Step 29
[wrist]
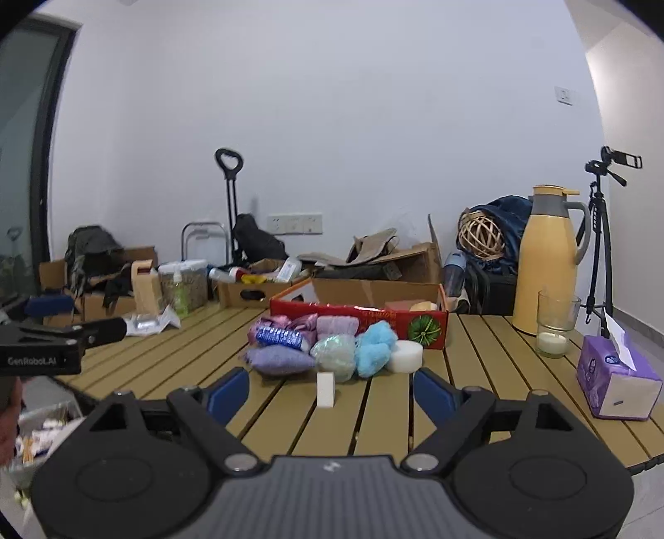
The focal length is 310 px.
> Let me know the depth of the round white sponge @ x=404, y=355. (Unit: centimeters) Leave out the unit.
43.1
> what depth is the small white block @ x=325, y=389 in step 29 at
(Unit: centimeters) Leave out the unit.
36.7
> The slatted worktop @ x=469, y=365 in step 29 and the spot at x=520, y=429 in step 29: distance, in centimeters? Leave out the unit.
42.1
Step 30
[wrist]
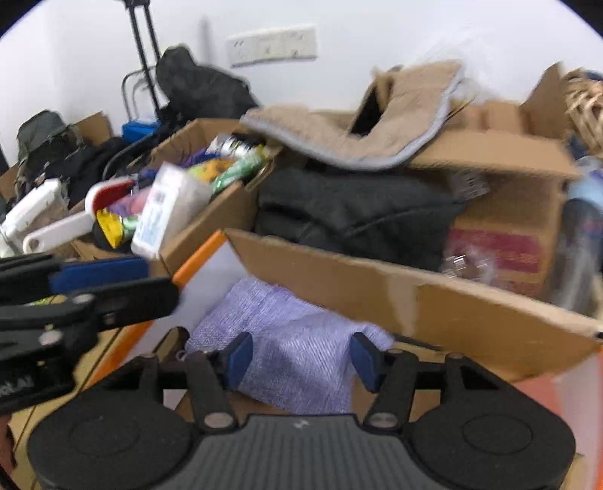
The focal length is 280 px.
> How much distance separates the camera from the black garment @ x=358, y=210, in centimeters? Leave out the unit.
21.3
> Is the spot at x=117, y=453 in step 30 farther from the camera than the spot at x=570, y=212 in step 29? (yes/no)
No
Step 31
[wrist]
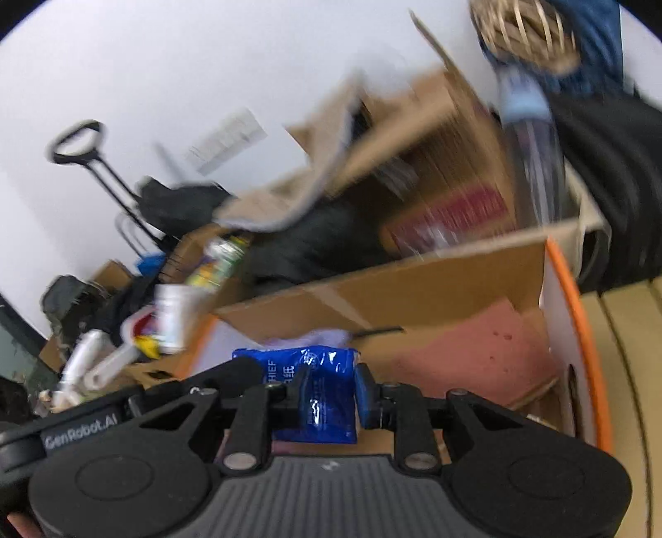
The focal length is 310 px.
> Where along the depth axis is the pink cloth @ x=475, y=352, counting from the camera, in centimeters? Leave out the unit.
18.3
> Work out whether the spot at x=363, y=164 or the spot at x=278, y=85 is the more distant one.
spot at x=278, y=85
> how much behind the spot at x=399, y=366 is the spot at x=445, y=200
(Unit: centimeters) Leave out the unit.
12.6
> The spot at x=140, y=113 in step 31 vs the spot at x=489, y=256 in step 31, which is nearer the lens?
spot at x=489, y=256 in step 31
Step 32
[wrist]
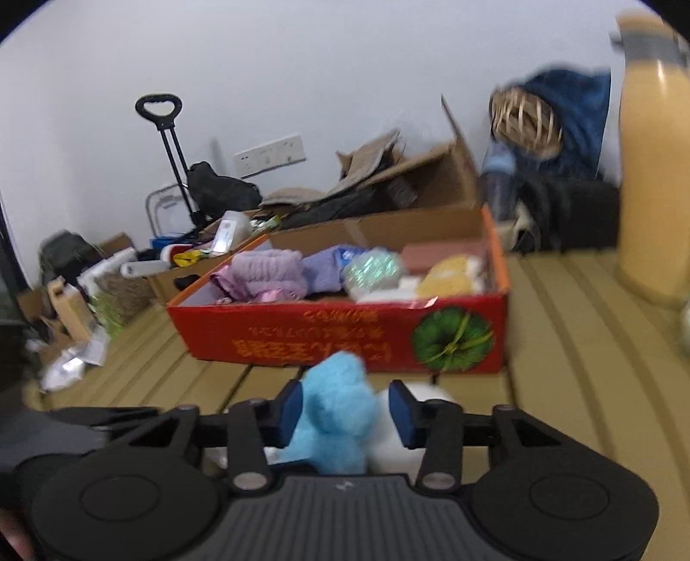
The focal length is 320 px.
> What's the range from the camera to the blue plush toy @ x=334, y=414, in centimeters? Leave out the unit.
15.6
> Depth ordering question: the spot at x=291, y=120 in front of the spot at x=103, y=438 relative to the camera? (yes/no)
No
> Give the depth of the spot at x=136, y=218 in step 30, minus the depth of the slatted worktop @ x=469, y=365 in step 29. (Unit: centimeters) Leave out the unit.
-19.8
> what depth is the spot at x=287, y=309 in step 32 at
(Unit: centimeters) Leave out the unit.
24.4
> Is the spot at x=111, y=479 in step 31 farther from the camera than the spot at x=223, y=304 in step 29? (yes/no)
No
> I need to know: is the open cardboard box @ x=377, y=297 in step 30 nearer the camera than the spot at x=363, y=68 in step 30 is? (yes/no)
Yes
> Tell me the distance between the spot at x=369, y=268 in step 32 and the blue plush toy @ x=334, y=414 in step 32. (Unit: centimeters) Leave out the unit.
18.2
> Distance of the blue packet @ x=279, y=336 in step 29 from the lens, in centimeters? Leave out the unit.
44.8
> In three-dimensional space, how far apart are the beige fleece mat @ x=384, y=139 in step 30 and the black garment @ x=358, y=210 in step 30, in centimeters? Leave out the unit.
9.7
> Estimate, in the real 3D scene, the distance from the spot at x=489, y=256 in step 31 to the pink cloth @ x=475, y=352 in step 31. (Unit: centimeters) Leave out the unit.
6.5
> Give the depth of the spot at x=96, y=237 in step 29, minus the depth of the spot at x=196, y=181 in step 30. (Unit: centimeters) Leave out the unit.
112.6
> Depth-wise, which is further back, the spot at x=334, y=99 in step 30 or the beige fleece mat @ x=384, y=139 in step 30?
spot at x=334, y=99 in step 30
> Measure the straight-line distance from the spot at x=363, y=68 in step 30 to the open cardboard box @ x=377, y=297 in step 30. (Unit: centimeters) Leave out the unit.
58.4
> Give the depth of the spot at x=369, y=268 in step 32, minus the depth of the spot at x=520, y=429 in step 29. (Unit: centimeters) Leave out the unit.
24.7
